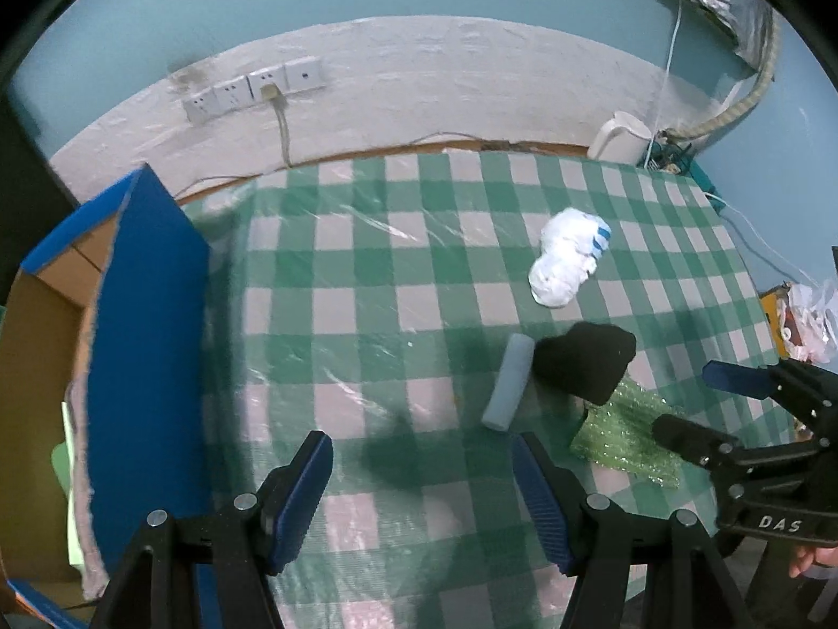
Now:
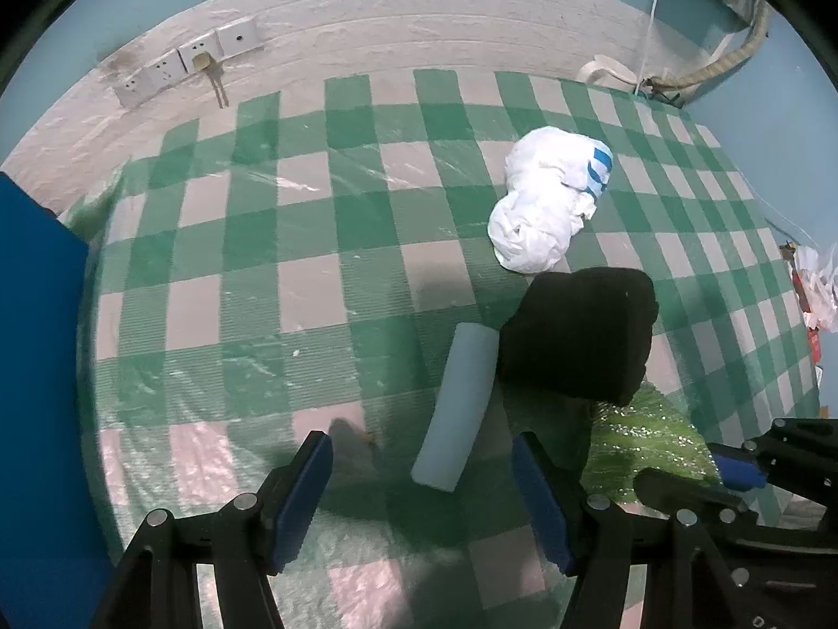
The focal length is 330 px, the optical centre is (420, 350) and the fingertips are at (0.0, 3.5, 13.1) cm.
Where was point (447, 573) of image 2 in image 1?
[499, 492]
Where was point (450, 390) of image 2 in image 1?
[505, 374]
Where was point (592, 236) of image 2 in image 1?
[595, 283]
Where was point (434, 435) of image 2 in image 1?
[494, 400]
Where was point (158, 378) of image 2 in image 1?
[307, 352]
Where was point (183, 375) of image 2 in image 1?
[328, 351]
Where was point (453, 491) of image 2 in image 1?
[507, 431]
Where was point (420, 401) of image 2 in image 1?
[487, 379]
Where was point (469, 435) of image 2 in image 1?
[516, 399]
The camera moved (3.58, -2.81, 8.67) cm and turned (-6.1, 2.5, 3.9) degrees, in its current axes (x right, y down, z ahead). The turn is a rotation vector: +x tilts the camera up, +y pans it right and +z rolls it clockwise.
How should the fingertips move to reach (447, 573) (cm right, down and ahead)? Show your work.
Same point in image 1: (499, 492)
Lens distortion: too large to triangulate
Depth by eye: about 11.6 cm
Right of the camera: about 1.2 cm
Down from the camera: about 9.4 cm
From the fingertips = (right, down, depth) - fingertips = (1.2, 9.4, 11.6) - (0.0, 3.5, 13.1) = (1.2, 5.9, -1.5) cm
Would the fingertips close on that exact spot? no
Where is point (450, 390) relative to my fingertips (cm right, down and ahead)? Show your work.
Same point in image 1: (505, 374)
Lens distortion: small
Without the rotation = (505, 374) rotated by (6.1, -2.5, -3.9) degrees = (490, 333)
Shift in y = 333 - 390 = -57 px
Pixels from centre = 333 - 350 = -17 px
Depth = (focal length * move down - pixels from centre * move ahead) / shift = (330 * (-2.81) - (-17) * 8.67) / (-57) = (-927.3 - (-147.39)) / (-57) = -779.91 / (-57) = 13.7 cm
Right of the camera = (x - centre x) * depth / focal length = (450 - 420) * 13.7 / 330 = 1.2 cm
Down from the camera = (y - centre y) * depth / focal length = (390 - 350) * 13.7 / 330 = 1.7 cm
From the fingertips = (right, down, depth) - fingertips = (1.2, 1.7, 13.7) - (0.0, 3.5, 13.1) = (1.2, -1.8, 0.6) cm
Would the fingertips close on that exact spot? maybe
